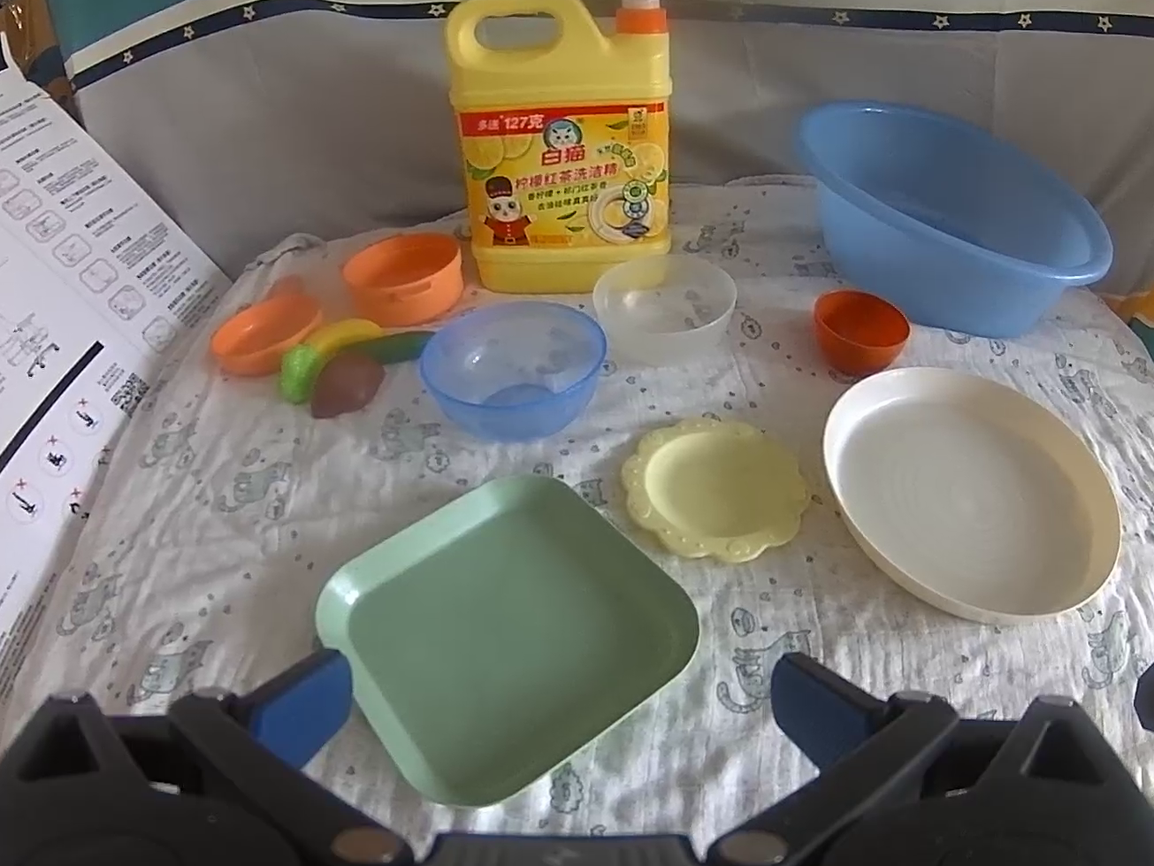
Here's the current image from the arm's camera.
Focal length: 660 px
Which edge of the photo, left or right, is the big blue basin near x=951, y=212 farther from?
left
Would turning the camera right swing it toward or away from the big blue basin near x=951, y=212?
toward
